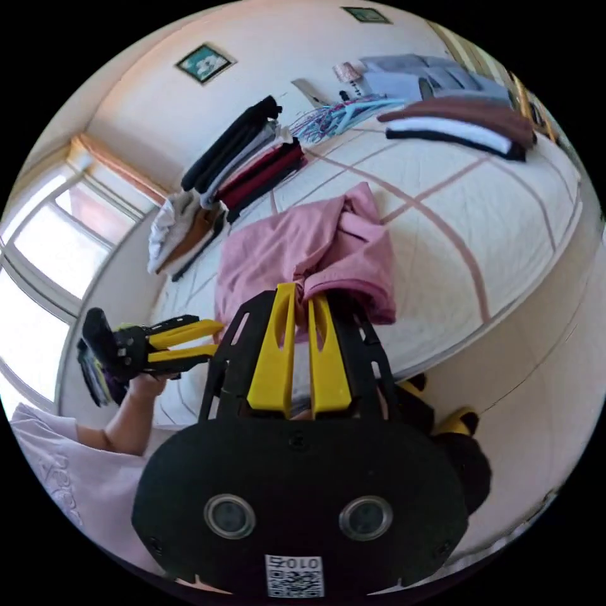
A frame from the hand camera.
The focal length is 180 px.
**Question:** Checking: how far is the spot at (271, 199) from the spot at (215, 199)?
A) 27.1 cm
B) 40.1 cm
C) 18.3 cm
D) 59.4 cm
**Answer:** C) 18.3 cm

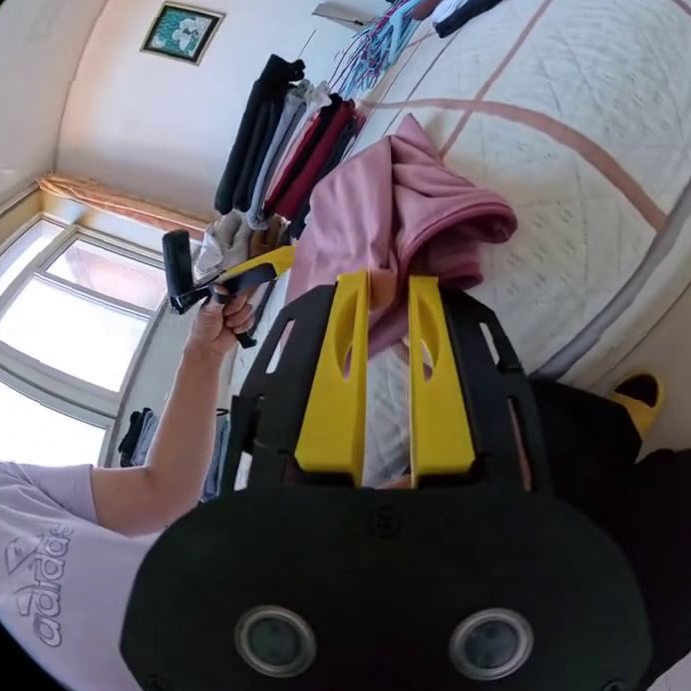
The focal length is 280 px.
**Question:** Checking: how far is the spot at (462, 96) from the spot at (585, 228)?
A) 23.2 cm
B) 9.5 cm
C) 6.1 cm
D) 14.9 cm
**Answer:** D) 14.9 cm

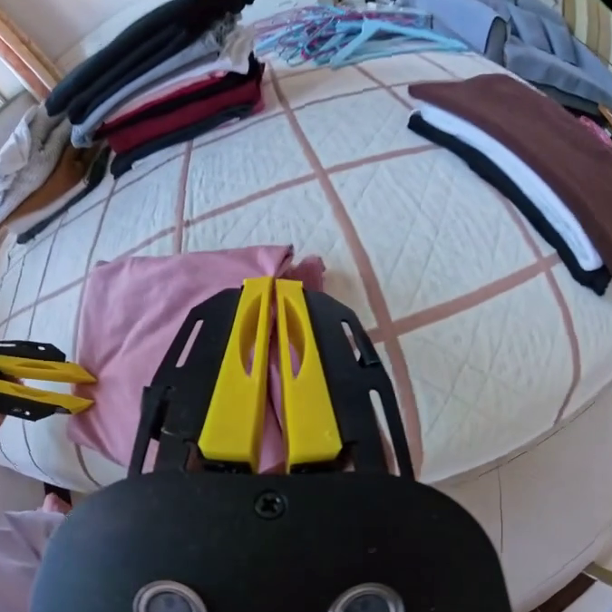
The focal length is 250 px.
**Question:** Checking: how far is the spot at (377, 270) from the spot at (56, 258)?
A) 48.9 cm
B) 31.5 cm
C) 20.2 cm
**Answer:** A) 48.9 cm

